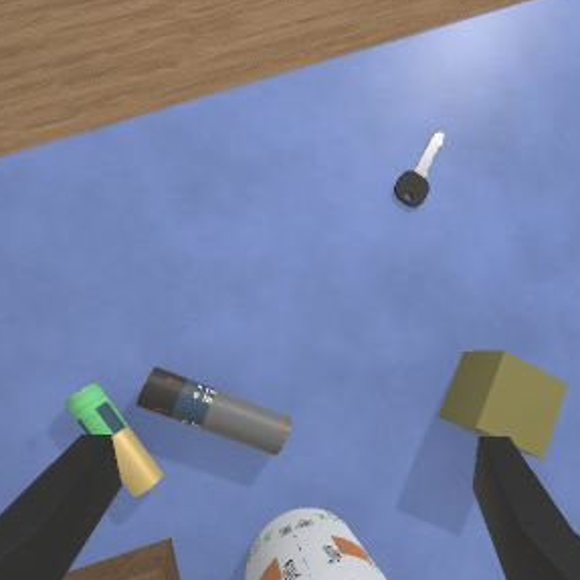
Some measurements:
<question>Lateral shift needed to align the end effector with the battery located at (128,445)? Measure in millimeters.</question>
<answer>About 80 millimeters to the left.</answer>
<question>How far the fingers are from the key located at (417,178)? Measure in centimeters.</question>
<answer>It's 19.1 centimeters.</answer>
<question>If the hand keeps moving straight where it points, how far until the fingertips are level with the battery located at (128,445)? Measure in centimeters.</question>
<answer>It's 7.9 centimeters.</answer>
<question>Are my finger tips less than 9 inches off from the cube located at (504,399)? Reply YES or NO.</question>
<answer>YES.</answer>
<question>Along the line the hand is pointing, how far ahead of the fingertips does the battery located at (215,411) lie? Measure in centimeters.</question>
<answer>Approximately 8.9 centimeters.</answer>
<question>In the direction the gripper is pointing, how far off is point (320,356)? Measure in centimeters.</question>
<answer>That'd be 12.7 centimeters.</answer>
